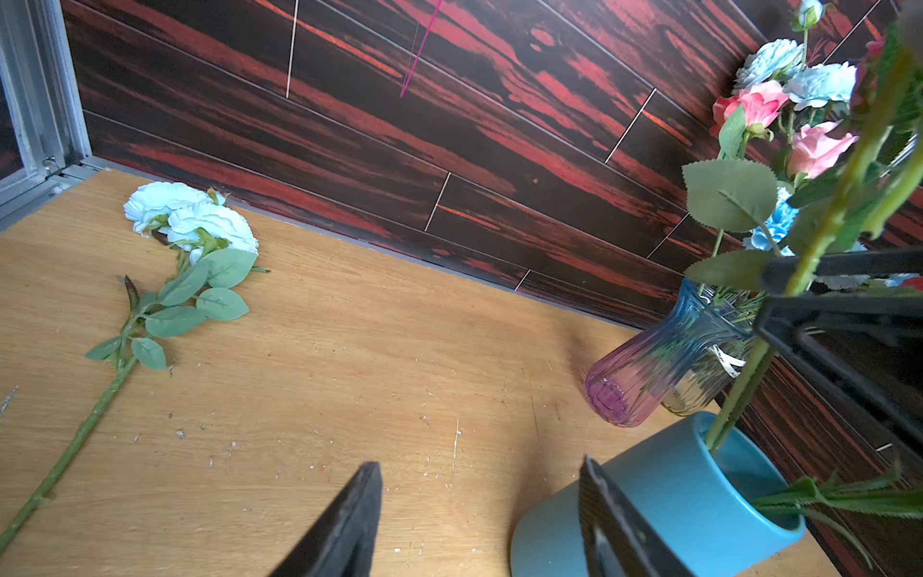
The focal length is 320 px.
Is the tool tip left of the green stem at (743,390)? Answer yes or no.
Yes.
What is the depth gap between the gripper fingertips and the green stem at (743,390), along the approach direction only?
7.8 centimetres.
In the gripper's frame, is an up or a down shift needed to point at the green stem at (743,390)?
Down.
